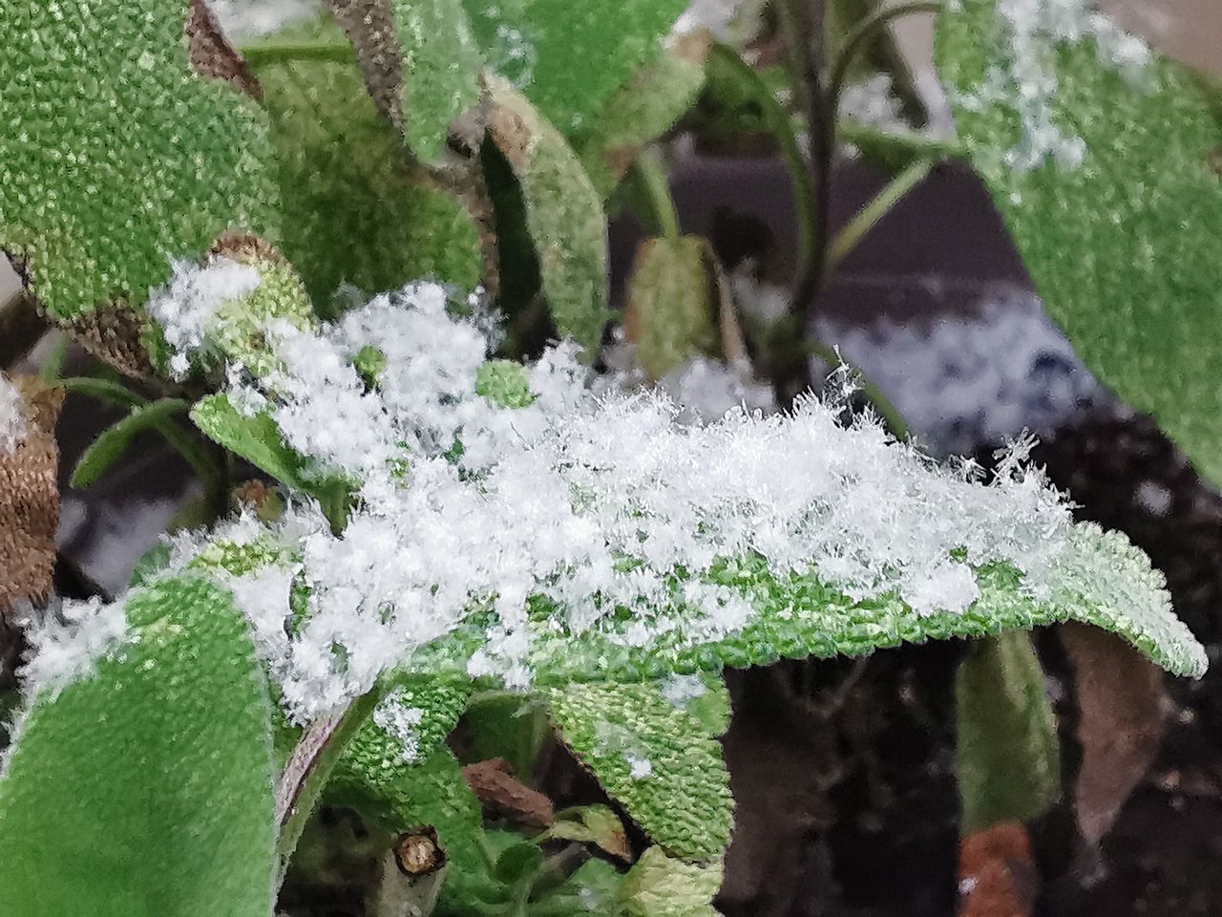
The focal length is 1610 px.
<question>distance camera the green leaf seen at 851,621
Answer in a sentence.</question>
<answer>The range from the camera to the green leaf seen at 851,621 is 4.0 inches.</answer>
